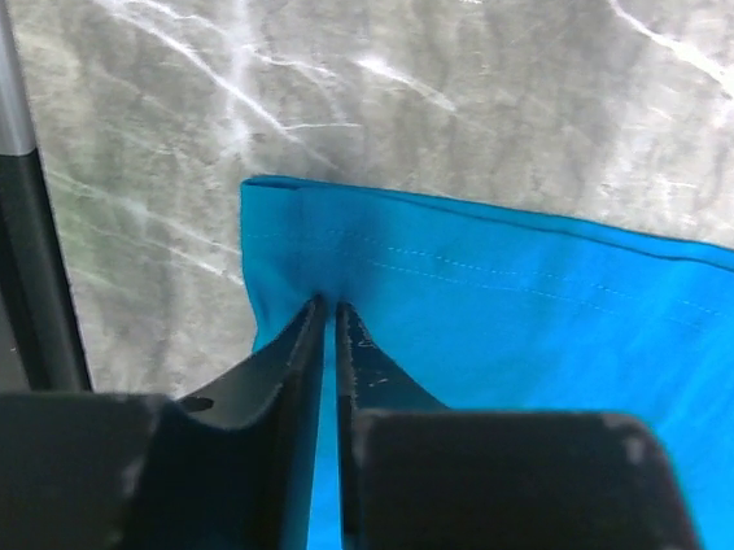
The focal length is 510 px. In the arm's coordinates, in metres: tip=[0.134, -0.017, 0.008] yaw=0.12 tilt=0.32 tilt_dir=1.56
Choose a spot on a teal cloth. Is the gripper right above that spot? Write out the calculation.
Teal cloth: at (509, 309)
Spot straight below the gripper: (329, 300)
Error right in the image ≈ 0.054 m
Error up in the image ≈ -0.002 m
Image right, in the arm's axes = (cos(yaw), sin(yaw)) = (cos(0.12), sin(0.12)) = (0.993, 0.120)
Image up, in the arm's axes = (-sin(yaw), cos(yaw)) = (-0.120, 0.993)
Move = error right × image right + error up × image up = 0.054 × (0.993, 0.120) + (-0.002) × (-0.120, 0.993) = (0.054, 0.004) m
Target = tip + move = (0.134, -0.017) + (0.054, 0.004) = (0.188, -0.013) m
Distance to move = √(0.054² + 0.004²) = 0.054 m
Lined up (within 0.02 m)? 0.054 ≥ 0.02, so no
